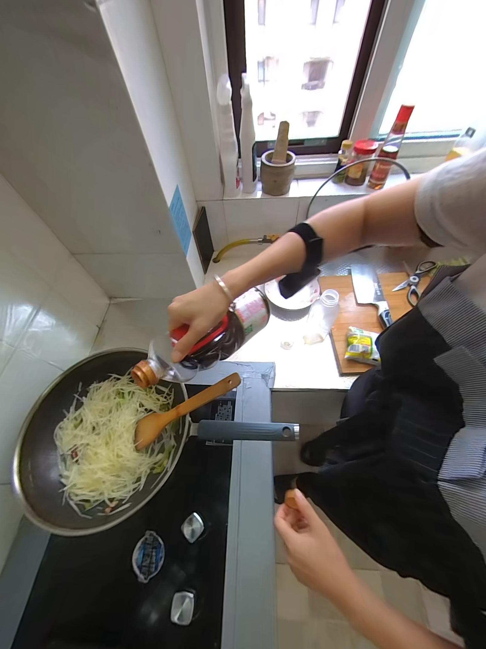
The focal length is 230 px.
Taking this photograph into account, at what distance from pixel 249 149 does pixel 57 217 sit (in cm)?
53.9

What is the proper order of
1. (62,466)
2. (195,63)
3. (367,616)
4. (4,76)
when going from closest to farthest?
(367,616) < (4,76) < (62,466) < (195,63)

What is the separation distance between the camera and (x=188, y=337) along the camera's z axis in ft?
0.940

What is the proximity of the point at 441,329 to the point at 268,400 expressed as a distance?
1.450 feet

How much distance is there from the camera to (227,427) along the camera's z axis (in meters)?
0.433

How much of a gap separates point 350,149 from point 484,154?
0.606 m

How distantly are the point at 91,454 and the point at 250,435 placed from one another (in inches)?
13.71

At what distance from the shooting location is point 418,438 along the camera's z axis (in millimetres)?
260

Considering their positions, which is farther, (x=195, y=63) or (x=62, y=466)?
(x=195, y=63)

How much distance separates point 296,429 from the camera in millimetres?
406

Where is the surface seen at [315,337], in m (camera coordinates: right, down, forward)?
(0.221, 0.040, 0.709)

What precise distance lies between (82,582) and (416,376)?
3.115 feet

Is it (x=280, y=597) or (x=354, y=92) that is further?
(x=280, y=597)

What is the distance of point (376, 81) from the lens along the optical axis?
655mm

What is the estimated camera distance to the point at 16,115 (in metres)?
0.402

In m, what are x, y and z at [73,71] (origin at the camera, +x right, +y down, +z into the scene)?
(-0.255, -0.380, 0.348)

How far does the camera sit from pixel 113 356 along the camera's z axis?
55.3cm

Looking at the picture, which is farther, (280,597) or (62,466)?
(280,597)

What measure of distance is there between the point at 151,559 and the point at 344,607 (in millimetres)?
381

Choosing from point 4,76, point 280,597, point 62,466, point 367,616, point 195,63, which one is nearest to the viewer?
point 367,616

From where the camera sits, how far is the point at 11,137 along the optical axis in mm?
425

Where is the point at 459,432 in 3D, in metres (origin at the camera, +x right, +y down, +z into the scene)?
(0.221, 0.110, 0.236)

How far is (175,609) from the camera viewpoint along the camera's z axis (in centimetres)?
41.2
